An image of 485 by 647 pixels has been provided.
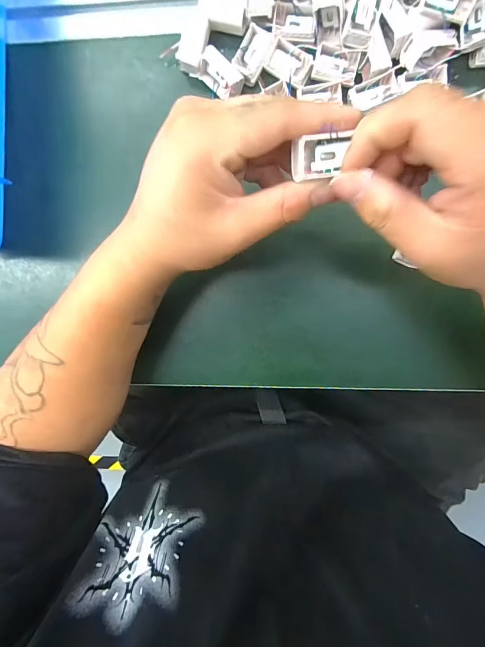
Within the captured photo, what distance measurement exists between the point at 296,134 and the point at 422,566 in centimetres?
27.4

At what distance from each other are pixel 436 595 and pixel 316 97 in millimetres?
352

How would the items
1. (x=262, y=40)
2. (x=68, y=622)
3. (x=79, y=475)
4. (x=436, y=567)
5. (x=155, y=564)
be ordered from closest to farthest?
(x=68, y=622) < (x=155, y=564) < (x=436, y=567) < (x=262, y=40) < (x=79, y=475)

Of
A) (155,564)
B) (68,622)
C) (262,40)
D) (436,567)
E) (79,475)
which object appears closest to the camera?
(68,622)

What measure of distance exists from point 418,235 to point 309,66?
18.4 centimetres

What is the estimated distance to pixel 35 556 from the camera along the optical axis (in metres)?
0.20

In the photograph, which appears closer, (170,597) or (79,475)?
(170,597)

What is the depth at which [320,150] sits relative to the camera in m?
0.17

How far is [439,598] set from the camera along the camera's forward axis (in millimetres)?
200

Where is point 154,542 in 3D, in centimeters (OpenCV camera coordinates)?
(-5.5, 13.7, 20.8)

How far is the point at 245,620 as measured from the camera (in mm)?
177

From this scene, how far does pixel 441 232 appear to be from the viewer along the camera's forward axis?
0.15 metres

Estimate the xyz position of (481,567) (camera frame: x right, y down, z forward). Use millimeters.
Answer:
(156, 160, 217)

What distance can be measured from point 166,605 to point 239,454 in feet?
0.45

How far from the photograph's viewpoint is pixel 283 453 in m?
0.31

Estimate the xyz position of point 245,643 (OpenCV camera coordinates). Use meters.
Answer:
(0.002, 0.162, 0.167)

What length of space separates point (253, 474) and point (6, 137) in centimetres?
35.3

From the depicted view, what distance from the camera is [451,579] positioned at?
21.0 centimetres

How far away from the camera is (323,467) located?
29.8 cm

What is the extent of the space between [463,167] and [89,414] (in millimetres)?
286

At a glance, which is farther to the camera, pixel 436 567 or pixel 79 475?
pixel 79 475

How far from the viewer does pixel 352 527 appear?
244 mm

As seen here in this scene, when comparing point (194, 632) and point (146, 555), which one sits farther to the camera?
point (146, 555)
